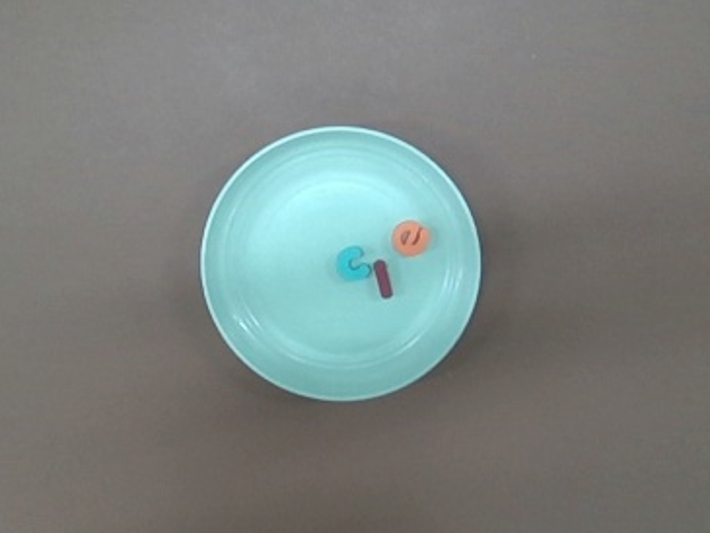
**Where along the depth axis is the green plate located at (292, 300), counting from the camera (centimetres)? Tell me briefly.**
From the lens, the green plate located at (292, 300) is about 55.6 cm away.

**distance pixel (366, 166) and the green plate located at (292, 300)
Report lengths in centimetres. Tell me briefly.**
The distance separating pixel (366, 166) and the green plate located at (292, 300) is roughly 11.2 cm.

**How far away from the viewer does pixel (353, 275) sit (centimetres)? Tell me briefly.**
The range from the camera to pixel (353, 275) is 55.2 cm.

